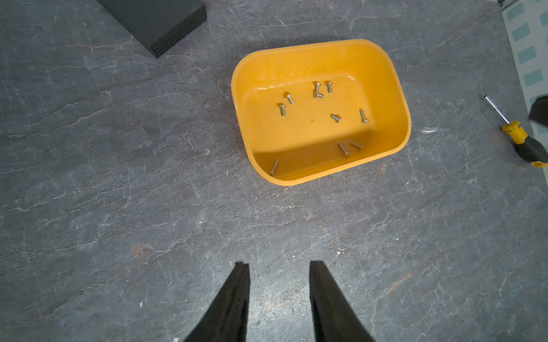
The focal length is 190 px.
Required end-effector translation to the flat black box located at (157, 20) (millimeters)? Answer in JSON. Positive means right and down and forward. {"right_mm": -160, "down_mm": -136, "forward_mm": 251}
